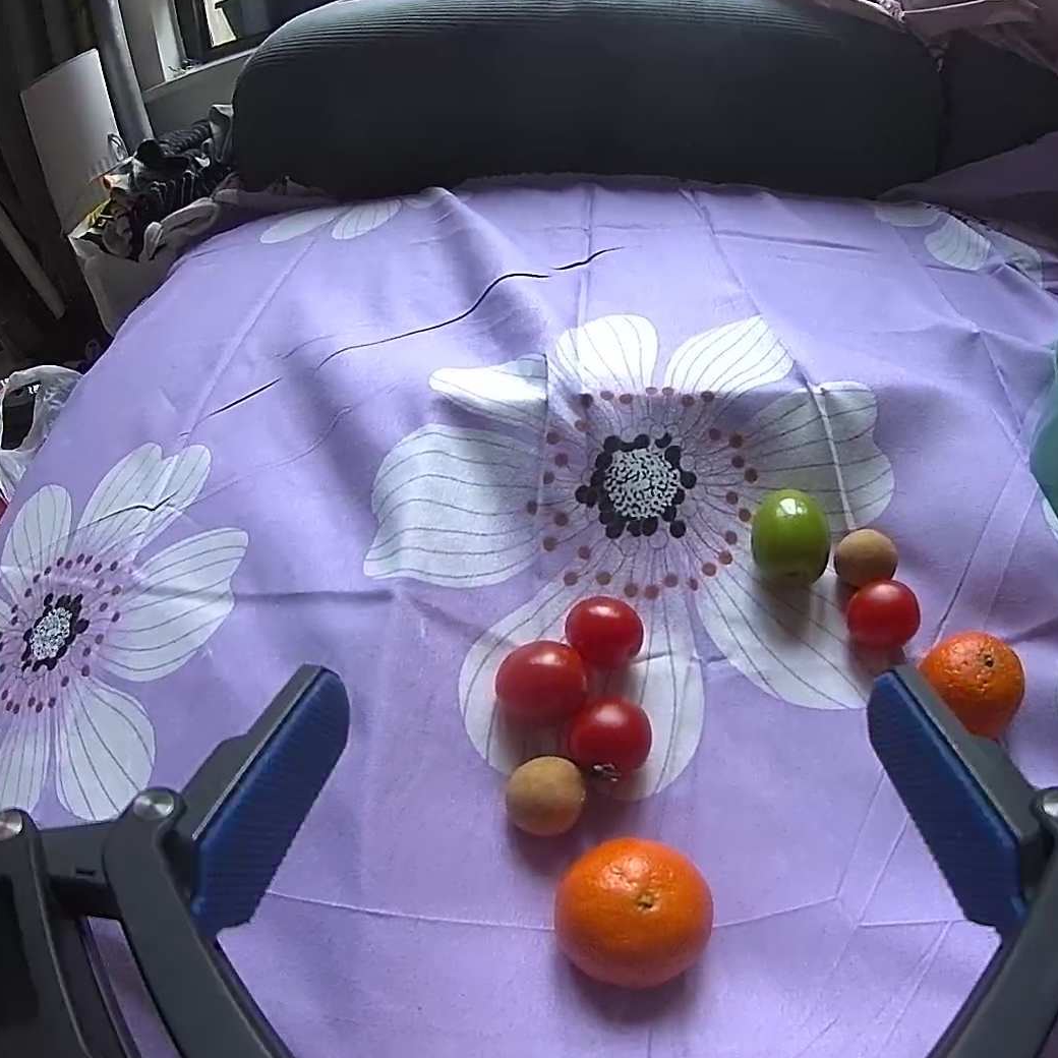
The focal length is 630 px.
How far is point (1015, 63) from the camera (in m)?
0.446
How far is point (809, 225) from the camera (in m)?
0.455
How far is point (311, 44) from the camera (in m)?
0.458
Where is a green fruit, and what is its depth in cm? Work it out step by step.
Position in the image: (789, 534)
Edges: (790, 488), (790, 584)
Span in pixels = 584 - 488 = 96 px
Physical span ≈ 3.8 cm
Depth = focal length × physical span / span in pixels = 630 × 3.8 / 96 = 24.9 cm
